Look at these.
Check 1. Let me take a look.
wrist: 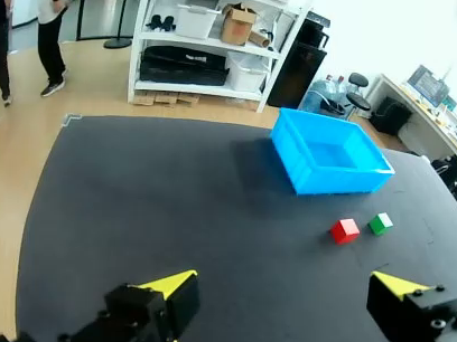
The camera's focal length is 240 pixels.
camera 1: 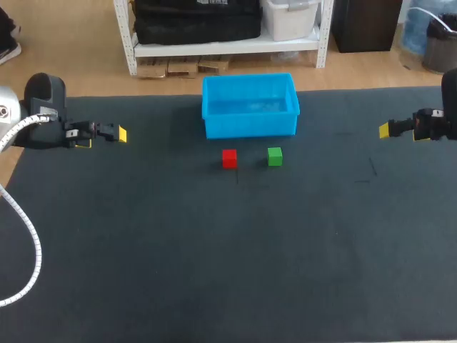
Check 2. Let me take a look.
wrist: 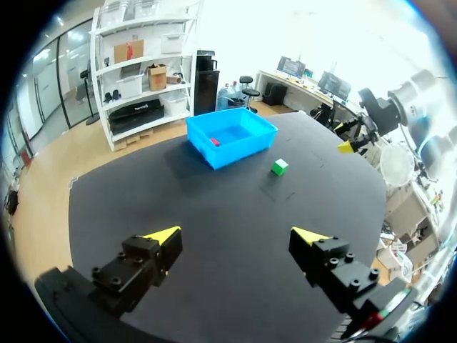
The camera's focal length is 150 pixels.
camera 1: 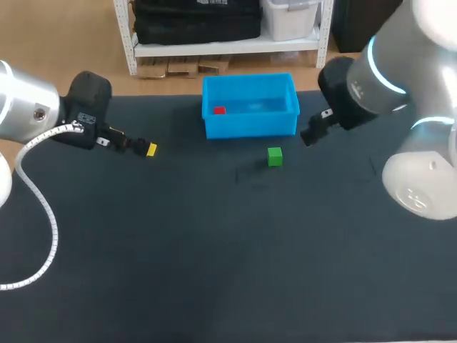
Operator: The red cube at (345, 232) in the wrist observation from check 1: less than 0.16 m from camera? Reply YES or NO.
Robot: NO
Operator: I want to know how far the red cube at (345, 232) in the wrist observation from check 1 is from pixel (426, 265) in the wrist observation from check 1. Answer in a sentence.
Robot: I get 0.246 m.
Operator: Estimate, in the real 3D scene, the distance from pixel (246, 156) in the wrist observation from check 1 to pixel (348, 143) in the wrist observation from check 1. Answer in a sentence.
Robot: It's about 0.282 m.
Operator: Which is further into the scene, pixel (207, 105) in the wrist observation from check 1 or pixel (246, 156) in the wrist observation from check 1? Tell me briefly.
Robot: pixel (207, 105) in the wrist observation from check 1
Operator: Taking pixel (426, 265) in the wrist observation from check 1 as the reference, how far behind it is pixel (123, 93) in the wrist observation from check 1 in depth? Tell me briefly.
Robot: by 1.417 m
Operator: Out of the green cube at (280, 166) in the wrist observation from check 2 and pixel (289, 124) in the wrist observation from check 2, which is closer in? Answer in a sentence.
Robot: The nearer one is the green cube at (280, 166) in the wrist observation from check 2.
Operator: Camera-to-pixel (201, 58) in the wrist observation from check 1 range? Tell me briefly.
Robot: Looks like 1.755 m.
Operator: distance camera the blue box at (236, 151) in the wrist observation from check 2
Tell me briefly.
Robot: Around 0.375 m.
